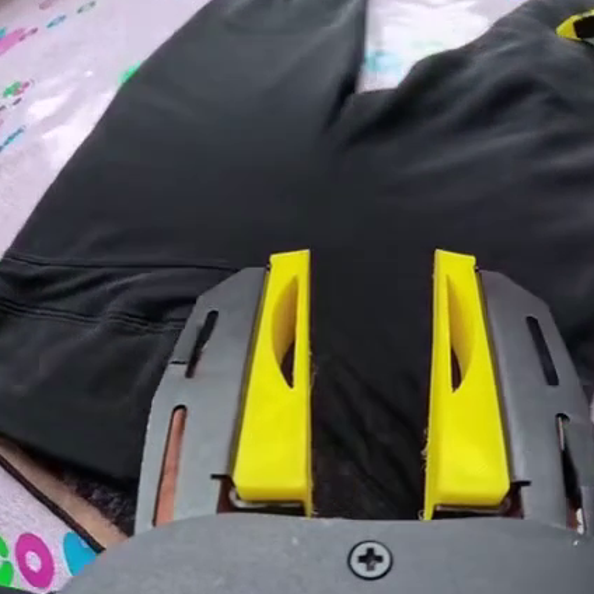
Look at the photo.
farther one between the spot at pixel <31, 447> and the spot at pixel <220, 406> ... The spot at pixel <31, 447>.
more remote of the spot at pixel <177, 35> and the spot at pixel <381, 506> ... The spot at pixel <177, 35>.
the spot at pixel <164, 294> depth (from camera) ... 243 millimeters.
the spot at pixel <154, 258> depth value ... 258 millimeters.
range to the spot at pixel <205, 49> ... 361 millimeters.
